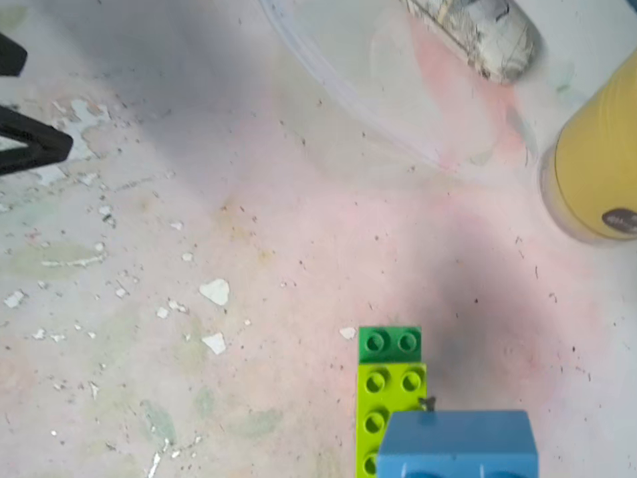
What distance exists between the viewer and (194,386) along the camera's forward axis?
0.37m

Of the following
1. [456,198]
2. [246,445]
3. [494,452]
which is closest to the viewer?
[494,452]

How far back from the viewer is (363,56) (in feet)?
1.37

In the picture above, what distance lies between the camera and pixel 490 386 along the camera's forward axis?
355 mm

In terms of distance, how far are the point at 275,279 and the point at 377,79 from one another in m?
0.19

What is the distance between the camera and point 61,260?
391mm

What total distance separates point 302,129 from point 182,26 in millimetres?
124

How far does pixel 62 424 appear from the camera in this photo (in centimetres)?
36.9

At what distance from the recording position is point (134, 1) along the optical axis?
0.43 metres

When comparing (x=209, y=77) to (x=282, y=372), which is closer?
(x=282, y=372)

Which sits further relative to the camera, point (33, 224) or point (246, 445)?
point (33, 224)

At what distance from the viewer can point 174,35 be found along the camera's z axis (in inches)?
16.76

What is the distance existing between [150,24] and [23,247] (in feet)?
0.61

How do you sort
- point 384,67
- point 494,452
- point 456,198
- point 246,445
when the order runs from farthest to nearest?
point 384,67 > point 456,198 > point 246,445 > point 494,452

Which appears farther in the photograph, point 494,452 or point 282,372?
point 282,372

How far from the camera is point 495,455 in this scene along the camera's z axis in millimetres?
78

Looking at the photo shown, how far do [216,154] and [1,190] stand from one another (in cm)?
14.3

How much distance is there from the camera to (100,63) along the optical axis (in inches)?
16.59

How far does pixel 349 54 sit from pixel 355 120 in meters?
0.06

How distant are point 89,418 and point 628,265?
45.3cm

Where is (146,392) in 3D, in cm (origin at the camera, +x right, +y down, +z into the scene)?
(-11.6, 10.4, 37.0)

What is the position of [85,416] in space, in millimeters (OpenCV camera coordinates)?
(-153, 116, 369)

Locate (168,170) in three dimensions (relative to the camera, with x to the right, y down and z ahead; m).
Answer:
(-0.108, -0.049, 0.403)
